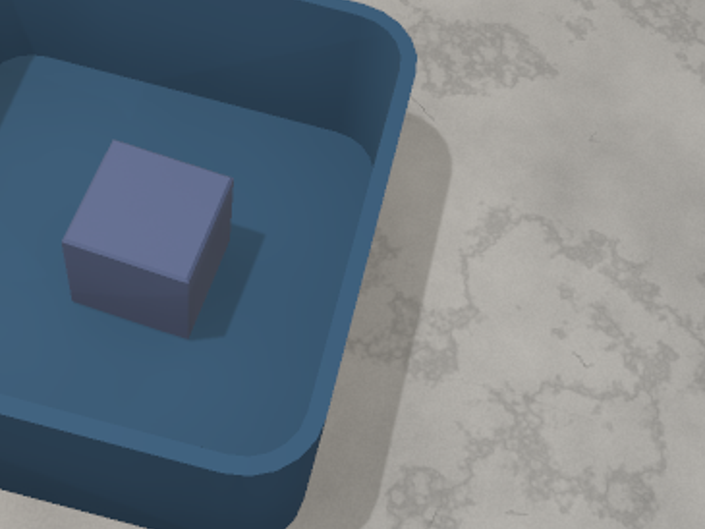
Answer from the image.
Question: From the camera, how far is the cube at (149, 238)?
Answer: Estimated at 0.300 m.

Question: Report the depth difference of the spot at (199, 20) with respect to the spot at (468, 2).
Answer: Just about -0.067 m.

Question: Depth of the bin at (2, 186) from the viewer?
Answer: The bin at (2, 186) sits about 0.341 m away.

